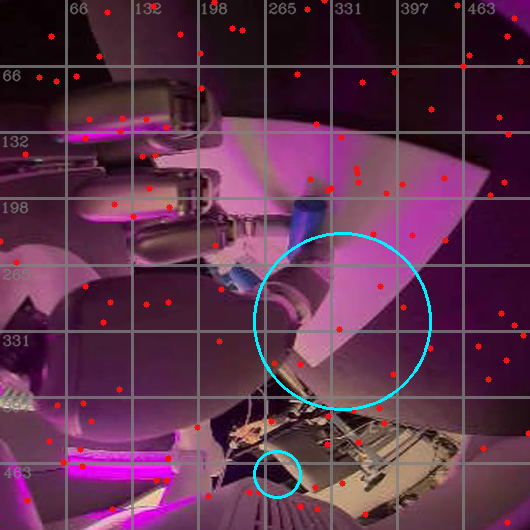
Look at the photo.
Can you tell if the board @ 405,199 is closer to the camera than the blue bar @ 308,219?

Yes.

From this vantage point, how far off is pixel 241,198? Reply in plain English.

The camera's distance to pixel 241,198 comes out to 16.0 cm.

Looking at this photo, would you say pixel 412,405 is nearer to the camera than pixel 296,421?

Yes.

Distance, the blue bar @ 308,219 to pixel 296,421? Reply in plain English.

A straight line from the blue bar @ 308,219 to pixel 296,421 would be 93.5 cm long.

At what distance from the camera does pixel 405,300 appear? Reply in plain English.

The range from the camera to pixel 405,300 is 9.6 cm.

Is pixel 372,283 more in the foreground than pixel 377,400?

Yes.

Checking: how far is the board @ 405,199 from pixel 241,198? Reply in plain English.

The estimated distance from pixel 241,198 to the board @ 405,199 is 11.8 cm.

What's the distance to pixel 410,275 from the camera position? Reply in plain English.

In camera coordinates, pixel 410,275 has a depth of 8.4 cm.

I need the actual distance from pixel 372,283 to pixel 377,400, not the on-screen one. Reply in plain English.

The distance from pixel 372,283 to pixel 377,400 is 20.7 cm.

